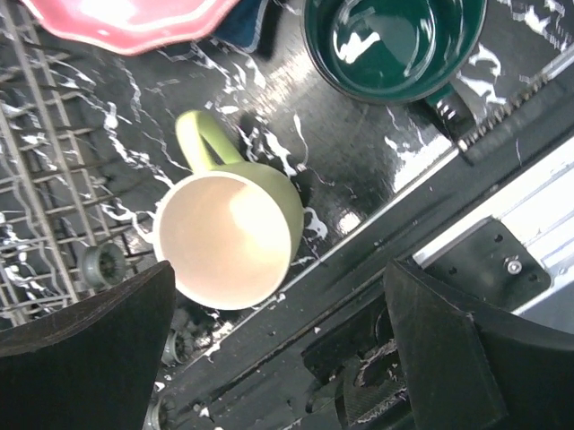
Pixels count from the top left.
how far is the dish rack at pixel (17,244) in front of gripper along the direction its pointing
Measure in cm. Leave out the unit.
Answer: 13.5
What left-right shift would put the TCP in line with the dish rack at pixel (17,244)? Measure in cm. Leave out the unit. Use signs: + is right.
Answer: -24.3
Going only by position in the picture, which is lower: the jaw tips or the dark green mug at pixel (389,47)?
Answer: the jaw tips
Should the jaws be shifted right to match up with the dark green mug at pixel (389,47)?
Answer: yes
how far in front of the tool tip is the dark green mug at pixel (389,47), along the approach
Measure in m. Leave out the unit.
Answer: 0.177
